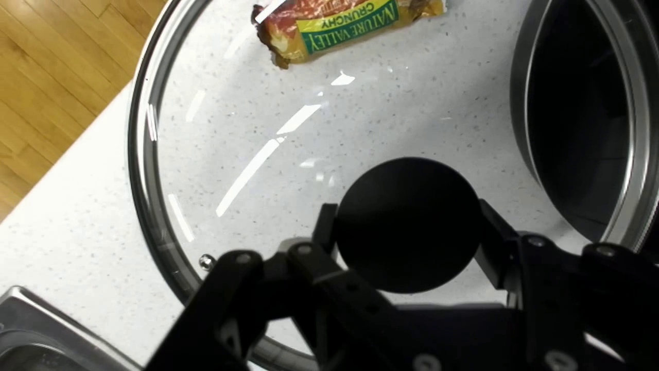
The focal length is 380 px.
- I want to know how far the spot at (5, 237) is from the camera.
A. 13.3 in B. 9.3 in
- A
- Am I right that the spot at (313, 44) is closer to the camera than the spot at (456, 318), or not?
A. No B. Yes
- A
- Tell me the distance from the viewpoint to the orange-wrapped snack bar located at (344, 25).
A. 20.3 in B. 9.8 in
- B
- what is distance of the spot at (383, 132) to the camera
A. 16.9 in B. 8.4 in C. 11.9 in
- C
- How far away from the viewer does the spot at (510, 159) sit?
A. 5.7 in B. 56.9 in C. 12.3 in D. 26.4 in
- C
